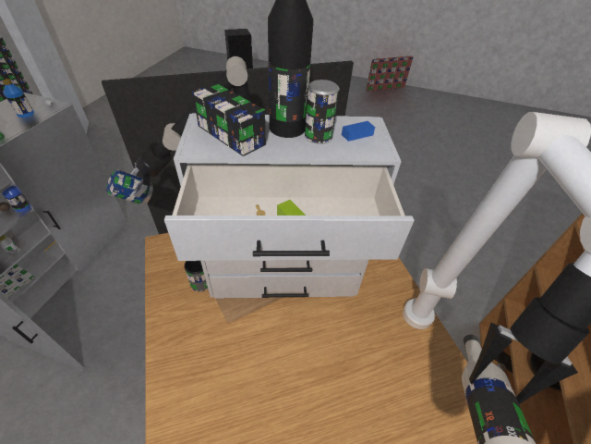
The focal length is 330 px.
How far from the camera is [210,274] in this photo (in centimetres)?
99.6

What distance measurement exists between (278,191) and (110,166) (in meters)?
2.294

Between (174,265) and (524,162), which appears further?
(174,265)

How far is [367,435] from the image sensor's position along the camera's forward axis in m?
0.841

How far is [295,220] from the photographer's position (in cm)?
60.8

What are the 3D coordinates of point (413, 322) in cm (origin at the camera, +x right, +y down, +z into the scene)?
(36.6, 31.2, 103.3)

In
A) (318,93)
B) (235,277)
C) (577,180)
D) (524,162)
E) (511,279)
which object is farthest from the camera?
(511,279)

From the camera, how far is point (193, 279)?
1.049m

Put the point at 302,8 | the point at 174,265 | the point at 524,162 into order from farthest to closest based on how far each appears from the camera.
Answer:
the point at 174,265 > the point at 302,8 > the point at 524,162

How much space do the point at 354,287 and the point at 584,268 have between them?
0.653 meters

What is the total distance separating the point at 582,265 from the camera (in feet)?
1.533

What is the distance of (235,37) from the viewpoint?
2578 mm

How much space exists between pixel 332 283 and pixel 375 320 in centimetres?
18.5

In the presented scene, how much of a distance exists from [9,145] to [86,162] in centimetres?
39.3

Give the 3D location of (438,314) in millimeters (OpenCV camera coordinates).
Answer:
(785, 505, 1826)

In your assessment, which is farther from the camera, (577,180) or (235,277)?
(235,277)

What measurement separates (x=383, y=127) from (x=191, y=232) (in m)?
0.526

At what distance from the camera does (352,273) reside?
3.349ft

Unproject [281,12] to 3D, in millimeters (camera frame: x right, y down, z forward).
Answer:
(-26, -379, 601)

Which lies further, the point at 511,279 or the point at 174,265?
the point at 511,279

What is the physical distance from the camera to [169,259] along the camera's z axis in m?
1.193

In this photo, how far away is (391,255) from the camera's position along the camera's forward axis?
69.6 centimetres

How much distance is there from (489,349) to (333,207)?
0.424 meters
